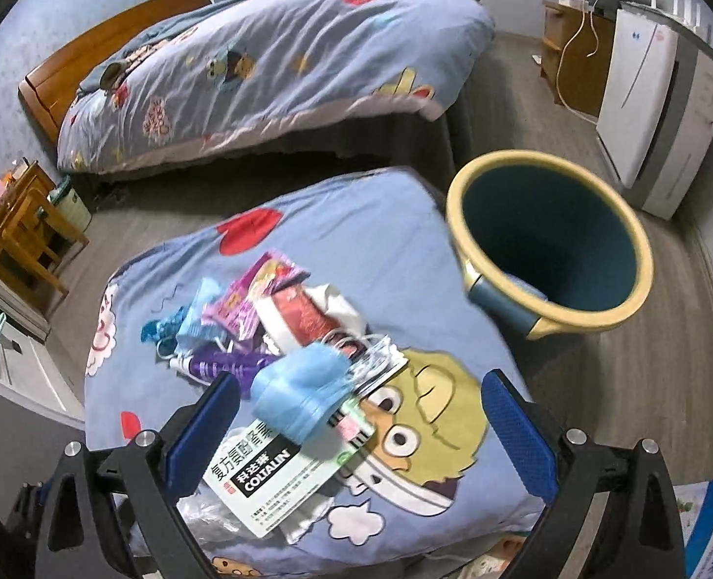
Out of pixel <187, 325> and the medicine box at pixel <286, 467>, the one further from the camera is pixel <187, 325>.
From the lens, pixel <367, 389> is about 24.3 cm away.
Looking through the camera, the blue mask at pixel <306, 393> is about 18.9 cm away.
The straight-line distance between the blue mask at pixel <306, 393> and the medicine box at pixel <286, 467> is 6.4 cm.
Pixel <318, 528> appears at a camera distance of 18.3 cm.
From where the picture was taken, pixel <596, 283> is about 33.6 cm away.
